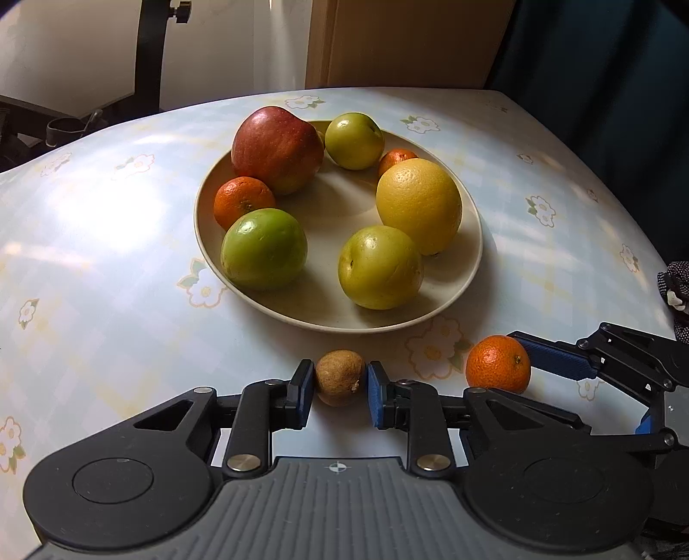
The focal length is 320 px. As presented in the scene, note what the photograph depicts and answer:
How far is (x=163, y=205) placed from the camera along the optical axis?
0.220 metres

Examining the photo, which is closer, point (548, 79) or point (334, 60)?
point (334, 60)

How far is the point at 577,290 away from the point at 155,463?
0.308 metres

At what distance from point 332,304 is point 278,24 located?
2.106ft

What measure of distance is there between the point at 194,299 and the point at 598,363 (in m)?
0.242

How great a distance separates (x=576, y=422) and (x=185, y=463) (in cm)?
15.6

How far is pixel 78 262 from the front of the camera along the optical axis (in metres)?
0.185

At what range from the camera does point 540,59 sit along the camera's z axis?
14.59 inches

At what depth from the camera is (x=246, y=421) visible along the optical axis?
7.6 centimetres

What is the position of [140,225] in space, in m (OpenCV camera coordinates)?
(-0.151, -0.050, 0.208)

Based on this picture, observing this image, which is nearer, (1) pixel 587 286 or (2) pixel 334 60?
(1) pixel 587 286

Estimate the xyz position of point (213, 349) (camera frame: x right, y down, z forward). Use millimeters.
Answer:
(-71, 33, 171)

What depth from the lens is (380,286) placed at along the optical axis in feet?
0.536

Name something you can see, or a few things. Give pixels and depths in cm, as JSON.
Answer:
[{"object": "small brown fruit", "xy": [339, 375], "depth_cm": 13.9}, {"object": "table", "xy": [107, 259], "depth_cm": 19.0}, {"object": "plate", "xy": [469, 259], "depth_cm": 19.8}]

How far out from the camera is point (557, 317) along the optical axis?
210mm

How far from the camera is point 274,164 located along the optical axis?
7.55 inches

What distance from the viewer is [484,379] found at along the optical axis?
5.78 inches

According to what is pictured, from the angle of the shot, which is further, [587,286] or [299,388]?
[587,286]
